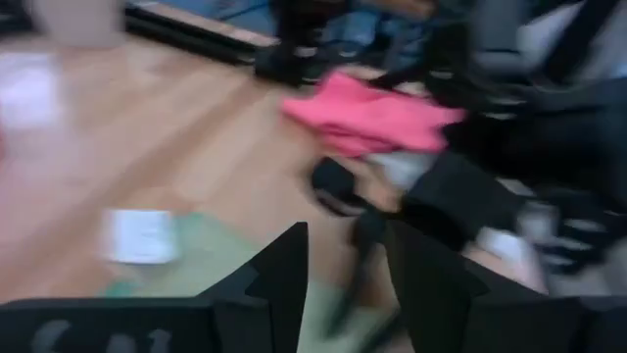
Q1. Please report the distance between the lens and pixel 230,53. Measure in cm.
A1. 51.4 cm

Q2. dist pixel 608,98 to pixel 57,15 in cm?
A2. 61.5 cm

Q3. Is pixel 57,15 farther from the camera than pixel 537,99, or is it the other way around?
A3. Pixel 57,15

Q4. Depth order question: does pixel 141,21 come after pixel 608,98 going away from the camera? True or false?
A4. True

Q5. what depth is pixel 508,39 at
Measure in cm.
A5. 23.0 cm

